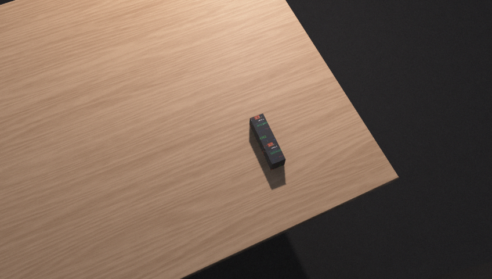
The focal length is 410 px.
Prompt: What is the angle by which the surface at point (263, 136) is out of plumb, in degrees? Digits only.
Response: 90

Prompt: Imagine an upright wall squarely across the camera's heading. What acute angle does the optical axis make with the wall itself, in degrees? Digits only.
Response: 24

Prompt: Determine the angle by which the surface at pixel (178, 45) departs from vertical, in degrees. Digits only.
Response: 90

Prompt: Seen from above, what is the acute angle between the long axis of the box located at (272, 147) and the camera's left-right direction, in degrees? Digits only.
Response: 67

